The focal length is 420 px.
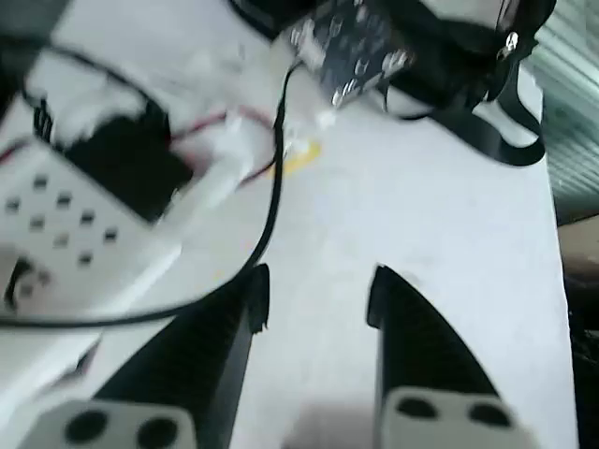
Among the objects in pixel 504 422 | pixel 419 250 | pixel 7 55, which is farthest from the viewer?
pixel 419 250

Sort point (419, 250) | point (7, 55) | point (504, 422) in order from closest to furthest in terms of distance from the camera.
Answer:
point (504, 422) → point (7, 55) → point (419, 250)

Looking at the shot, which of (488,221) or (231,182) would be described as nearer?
(231,182)

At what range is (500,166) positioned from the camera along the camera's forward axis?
1.732ft

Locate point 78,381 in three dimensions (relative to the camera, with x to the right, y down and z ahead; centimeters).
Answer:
(-13.7, 9.3, 25.3)

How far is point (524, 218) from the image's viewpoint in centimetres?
52.5

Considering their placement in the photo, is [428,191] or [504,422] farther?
[428,191]

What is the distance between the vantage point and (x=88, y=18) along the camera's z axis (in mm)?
320

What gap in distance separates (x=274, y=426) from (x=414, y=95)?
361 millimetres

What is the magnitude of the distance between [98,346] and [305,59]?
0.305 meters

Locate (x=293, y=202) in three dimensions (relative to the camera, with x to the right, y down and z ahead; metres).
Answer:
(-0.012, -0.019, 0.357)

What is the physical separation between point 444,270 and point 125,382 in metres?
0.388

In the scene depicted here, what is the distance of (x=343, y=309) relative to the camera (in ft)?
1.157

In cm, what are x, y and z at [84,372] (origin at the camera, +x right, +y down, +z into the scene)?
(-13.5, 9.0, 25.6)

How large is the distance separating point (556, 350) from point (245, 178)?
1.348ft

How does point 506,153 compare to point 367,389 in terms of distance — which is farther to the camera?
point 506,153

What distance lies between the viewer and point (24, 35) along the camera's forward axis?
29.1cm

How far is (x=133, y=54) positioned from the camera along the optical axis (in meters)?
0.327

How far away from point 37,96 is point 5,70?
26mm

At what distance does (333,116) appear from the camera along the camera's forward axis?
1.342 ft

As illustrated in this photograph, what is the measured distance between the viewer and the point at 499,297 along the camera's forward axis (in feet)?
1.523

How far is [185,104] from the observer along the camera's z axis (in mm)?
335

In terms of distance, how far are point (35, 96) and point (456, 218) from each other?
1.300ft
